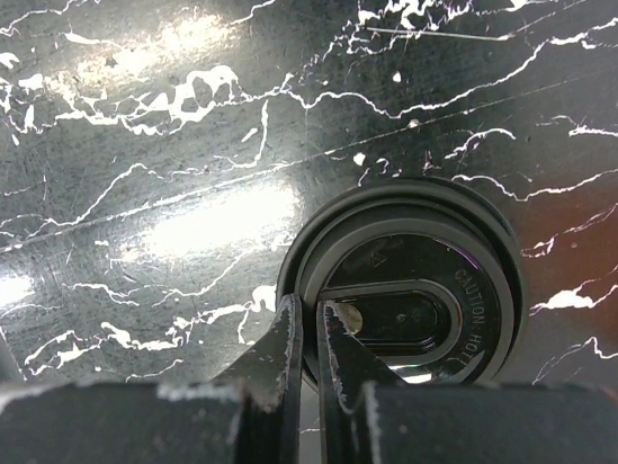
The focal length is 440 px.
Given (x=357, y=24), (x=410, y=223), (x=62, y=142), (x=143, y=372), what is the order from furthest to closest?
(x=143, y=372) > (x=62, y=142) > (x=357, y=24) > (x=410, y=223)

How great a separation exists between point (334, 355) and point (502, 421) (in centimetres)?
6.5

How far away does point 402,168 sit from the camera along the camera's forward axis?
0.257 metres

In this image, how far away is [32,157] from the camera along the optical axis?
26.8cm

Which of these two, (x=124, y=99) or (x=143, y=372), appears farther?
(x=143, y=372)

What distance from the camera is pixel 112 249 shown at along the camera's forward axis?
0.276 metres

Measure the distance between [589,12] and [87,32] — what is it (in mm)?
276

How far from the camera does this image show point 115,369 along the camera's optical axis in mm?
291

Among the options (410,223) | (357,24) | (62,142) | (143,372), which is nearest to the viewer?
(410,223)

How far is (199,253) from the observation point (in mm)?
273

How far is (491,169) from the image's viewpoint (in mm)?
254

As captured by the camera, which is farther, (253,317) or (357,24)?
(253,317)

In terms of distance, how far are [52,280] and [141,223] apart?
0.072 metres

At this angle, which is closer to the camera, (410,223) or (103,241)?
(410,223)

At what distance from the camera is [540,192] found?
25.5cm

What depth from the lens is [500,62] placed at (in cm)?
24.4

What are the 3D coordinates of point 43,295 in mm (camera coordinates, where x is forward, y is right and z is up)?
(284, -172, -41)

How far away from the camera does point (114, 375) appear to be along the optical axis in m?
0.292

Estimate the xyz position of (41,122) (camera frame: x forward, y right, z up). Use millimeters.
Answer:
(264, -158, 65)

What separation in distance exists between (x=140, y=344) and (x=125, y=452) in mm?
280

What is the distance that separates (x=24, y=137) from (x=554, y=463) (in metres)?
0.310

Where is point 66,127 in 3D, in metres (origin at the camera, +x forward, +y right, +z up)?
(0.263, -0.143, 0.061)

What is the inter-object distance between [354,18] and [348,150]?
0.071 metres
